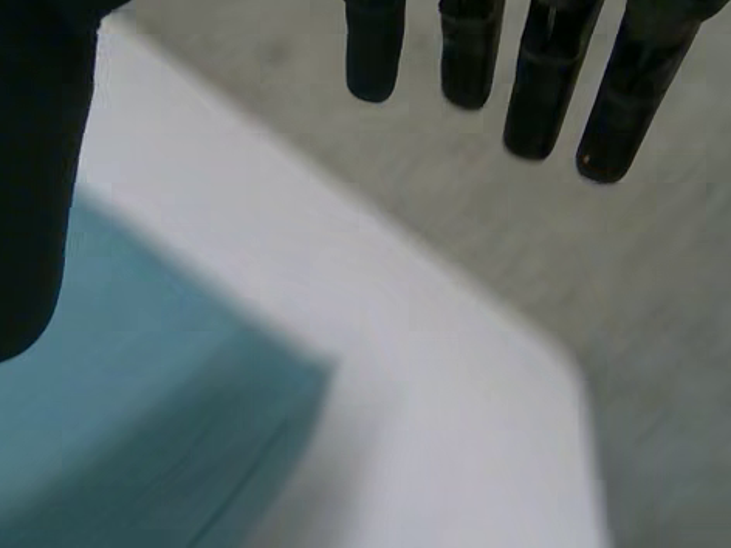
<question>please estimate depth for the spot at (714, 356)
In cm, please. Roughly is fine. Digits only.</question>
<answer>62</answer>
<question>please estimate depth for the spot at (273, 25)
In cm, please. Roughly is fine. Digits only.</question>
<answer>61</answer>
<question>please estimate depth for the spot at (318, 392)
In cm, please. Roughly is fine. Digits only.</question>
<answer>34</answer>
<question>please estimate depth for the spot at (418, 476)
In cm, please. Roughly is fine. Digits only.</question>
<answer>34</answer>
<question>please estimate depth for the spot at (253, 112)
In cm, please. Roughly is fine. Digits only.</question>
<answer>64</answer>
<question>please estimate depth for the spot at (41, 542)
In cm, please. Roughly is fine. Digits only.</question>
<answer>20</answer>
